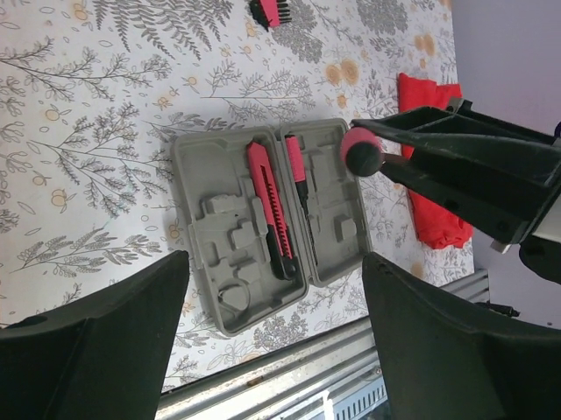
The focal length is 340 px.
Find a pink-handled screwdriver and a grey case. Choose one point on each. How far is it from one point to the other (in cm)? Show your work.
Pink-handled screwdriver: pixel (294, 153), depth ≈ 39.9 cm
Grey case: pixel (226, 225), depth ≈ 35.4 cm
Offset in the image plane ≈ 11.0 cm
Depth offset = 39.9 - 35.4 = 4.5 cm
Distance = sqrt(offset in the image plane^2 + depth offset^2) = sqrt(11.0^2 + 4.5^2) = 11.9 cm
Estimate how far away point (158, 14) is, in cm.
33.2
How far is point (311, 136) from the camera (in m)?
0.440
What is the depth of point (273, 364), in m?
0.395
